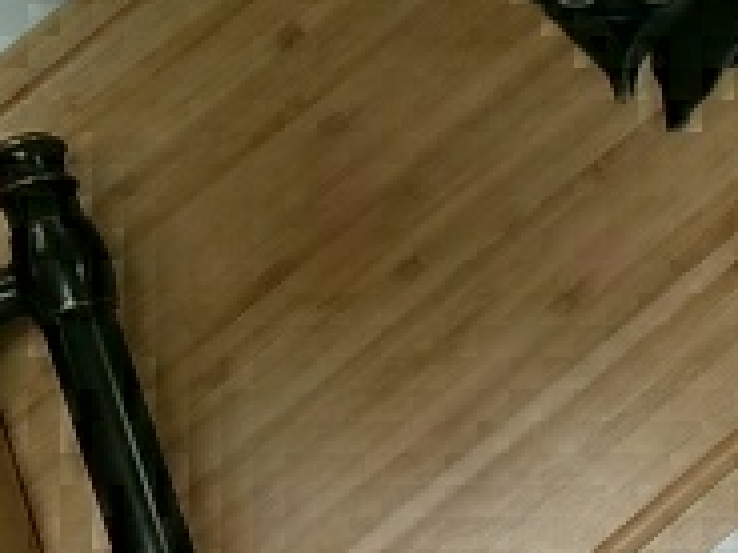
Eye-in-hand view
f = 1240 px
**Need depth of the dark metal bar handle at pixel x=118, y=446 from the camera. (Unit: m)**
About 0.362 m.

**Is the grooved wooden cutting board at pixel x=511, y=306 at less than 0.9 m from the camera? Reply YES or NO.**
YES.

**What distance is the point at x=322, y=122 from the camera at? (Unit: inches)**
About 17.9 in.

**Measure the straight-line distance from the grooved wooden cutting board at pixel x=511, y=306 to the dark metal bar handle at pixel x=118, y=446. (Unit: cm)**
About 14.9 cm.

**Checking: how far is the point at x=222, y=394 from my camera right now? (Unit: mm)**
About 438 mm.

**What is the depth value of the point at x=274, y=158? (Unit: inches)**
About 17.9 in.

